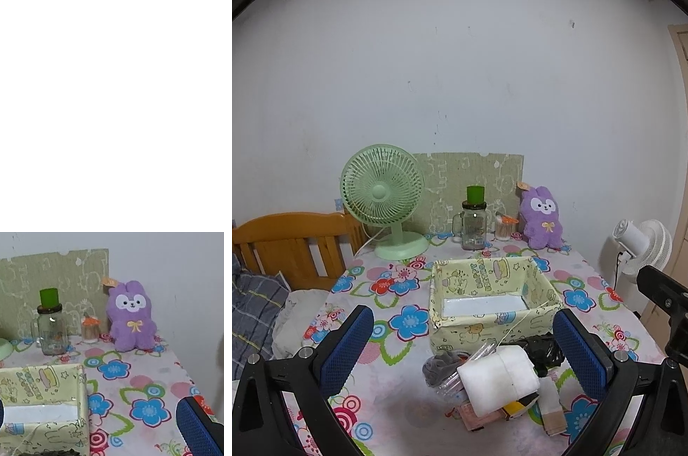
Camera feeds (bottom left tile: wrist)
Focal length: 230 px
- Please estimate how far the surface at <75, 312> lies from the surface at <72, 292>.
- 0.067m
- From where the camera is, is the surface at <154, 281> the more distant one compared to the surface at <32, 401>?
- yep
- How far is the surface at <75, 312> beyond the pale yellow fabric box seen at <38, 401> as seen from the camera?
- 0.321m
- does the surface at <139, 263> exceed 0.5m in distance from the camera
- yep
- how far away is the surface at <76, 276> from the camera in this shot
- 0.703m
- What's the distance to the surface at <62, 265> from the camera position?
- 0.681m
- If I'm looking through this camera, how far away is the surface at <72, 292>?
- 0.723m
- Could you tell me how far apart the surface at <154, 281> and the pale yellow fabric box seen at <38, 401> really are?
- 0.529m
